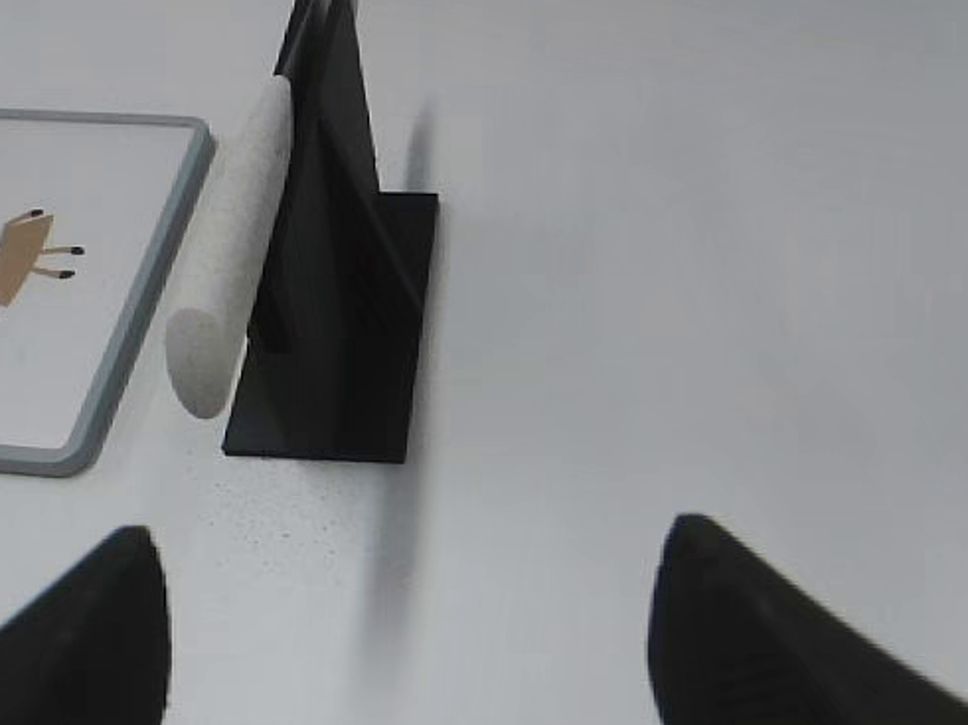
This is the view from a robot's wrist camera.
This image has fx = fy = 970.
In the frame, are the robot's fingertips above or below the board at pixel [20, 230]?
below

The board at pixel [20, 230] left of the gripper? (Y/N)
Y

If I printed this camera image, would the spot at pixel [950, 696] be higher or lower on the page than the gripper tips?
lower

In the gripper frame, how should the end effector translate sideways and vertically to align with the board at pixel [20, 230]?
191 mm to the left / 54 mm down

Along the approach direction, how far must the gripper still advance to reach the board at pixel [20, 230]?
390 mm

